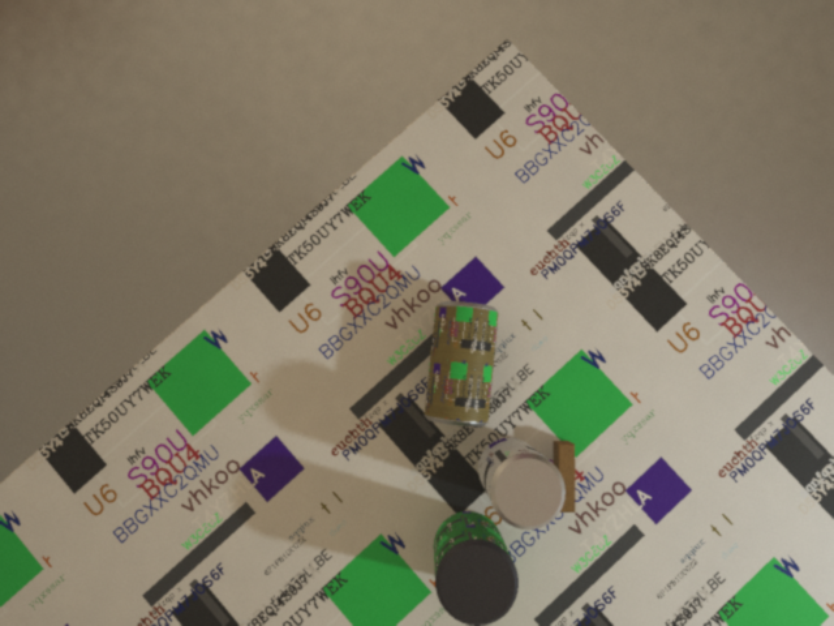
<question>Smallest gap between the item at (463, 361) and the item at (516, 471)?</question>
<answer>2.4 centimetres.</answer>
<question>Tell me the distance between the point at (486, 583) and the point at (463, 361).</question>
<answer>20.0 centimetres.</answer>
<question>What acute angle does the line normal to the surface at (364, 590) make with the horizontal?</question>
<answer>90°.</answer>
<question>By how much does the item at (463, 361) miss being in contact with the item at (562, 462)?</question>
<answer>7.7 centimetres.</answer>
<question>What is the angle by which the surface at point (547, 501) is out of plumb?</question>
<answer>90°.</answer>
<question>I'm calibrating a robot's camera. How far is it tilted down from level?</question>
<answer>85°.</answer>
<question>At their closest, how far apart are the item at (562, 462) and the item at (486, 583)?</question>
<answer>6.3 centimetres.</answer>
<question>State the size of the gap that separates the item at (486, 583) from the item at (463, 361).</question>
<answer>9.4 centimetres.</answer>
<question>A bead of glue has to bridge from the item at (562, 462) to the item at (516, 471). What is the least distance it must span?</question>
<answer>1.5 centimetres.</answer>
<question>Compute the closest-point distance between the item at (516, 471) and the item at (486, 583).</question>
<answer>2.3 centimetres.</answer>
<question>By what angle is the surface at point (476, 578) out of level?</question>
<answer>0°.</answer>
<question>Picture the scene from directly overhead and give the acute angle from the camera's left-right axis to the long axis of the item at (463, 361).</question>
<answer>84°.</answer>
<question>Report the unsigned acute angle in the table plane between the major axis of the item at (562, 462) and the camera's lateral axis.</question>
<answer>89°.</answer>
